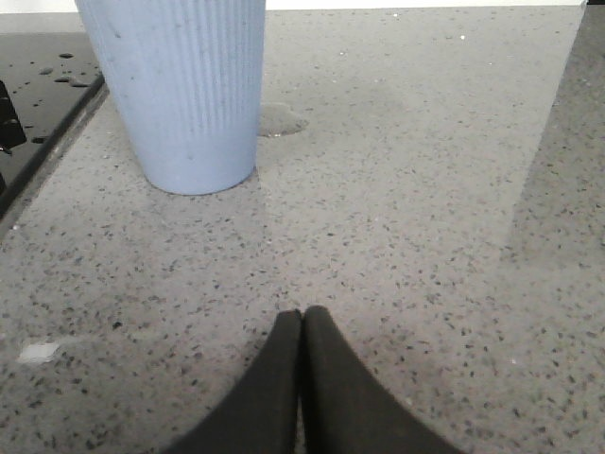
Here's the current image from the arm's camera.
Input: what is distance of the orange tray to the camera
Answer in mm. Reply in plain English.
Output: I can't see the orange tray here.
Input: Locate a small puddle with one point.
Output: [281, 119]
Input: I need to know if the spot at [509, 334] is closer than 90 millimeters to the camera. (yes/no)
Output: no
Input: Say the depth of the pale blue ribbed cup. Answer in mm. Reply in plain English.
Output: The estimated depth of the pale blue ribbed cup from the camera is 185 millimeters.
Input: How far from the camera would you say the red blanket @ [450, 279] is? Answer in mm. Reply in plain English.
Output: I can't tell, because I don't see any red blanket.
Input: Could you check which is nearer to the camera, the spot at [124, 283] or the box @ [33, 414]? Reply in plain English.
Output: I don't see any box in this image.
